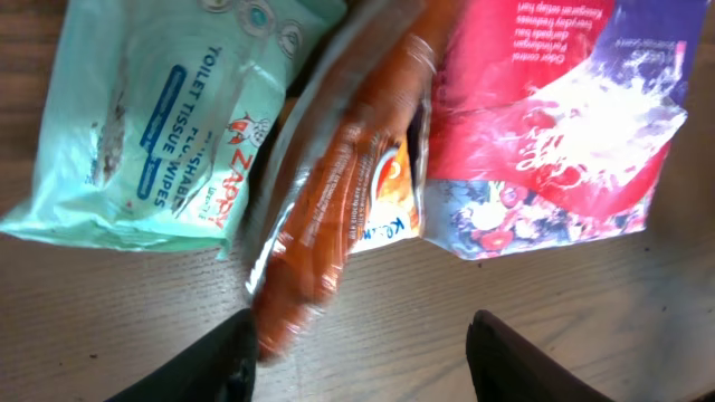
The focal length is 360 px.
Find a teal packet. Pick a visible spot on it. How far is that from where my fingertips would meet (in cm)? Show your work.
Where the fingertips would meet: pixel (356, 330), depth ≈ 9.5 cm
Teal packet: pixel (177, 68), depth ≈ 11.7 cm
Forward = object depth - fingertip depth = 11.7 - 9.5 = 2.2 cm
Right of the fingertips ≈ -5.9 cm
Down from the fingertips ≈ -7.7 cm
Straight-line distance = √(forward² + right² + down²) = √(2.2² + (-5.9)² + (-7.7)²) = 9.9 cm
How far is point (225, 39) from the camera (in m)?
0.120
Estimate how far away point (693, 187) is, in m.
0.287
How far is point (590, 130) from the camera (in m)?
0.152
